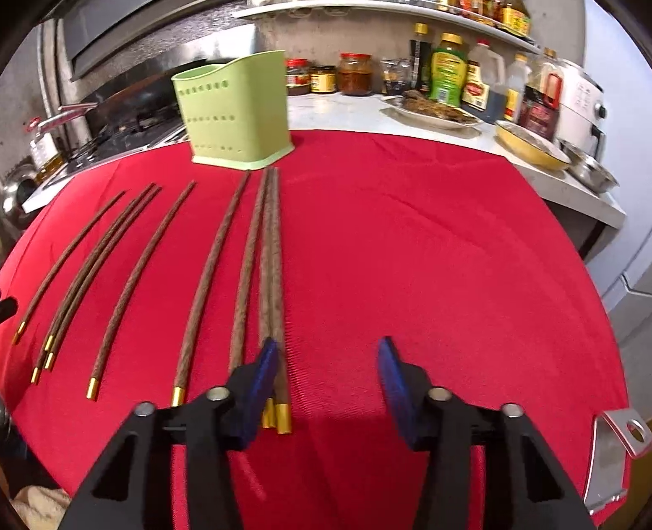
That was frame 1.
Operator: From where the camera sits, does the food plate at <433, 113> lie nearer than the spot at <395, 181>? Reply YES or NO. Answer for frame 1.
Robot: NO
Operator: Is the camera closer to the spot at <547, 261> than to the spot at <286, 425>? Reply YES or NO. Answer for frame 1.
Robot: NO
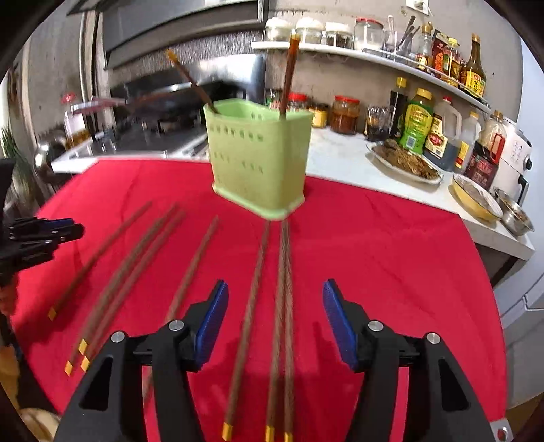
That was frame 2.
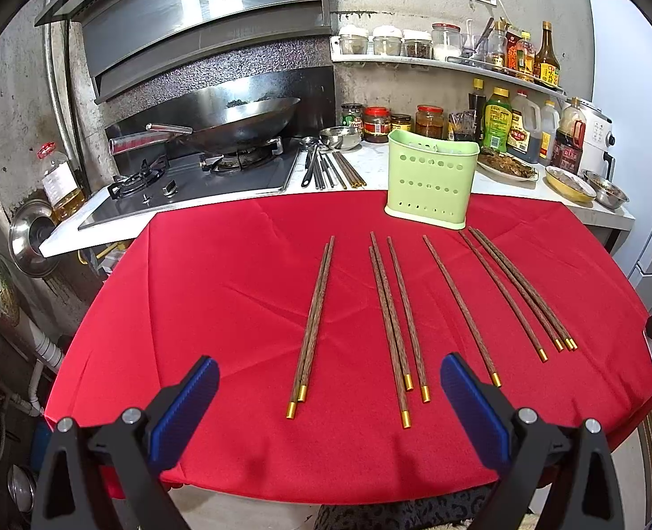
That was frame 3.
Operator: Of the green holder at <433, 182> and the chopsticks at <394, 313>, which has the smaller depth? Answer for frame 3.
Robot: The chopsticks are the nearer one.
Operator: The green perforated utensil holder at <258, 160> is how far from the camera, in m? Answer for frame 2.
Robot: 0.237 m from the camera.
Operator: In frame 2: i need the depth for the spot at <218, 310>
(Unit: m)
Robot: Around 0.095 m.
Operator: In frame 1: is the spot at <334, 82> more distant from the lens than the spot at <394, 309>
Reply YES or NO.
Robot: YES
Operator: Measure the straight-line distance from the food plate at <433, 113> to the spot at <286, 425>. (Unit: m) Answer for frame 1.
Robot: I'd say 0.537 m.
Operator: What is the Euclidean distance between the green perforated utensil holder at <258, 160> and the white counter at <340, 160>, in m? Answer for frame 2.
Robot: Around 0.288 m.
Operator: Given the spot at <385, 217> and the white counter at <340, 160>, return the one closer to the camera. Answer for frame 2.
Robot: Pretty sure it's the spot at <385, 217>.
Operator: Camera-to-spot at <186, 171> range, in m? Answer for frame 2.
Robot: 0.375 m or so.
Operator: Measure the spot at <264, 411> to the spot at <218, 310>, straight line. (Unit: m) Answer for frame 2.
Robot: Straight line: 0.107 m.
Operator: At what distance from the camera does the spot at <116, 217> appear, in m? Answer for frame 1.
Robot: It's roughly 0.239 m from the lens.
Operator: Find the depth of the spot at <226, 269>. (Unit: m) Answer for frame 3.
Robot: Maybe 0.379 m.
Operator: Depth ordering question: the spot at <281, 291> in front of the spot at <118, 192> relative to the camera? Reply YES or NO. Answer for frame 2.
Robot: YES
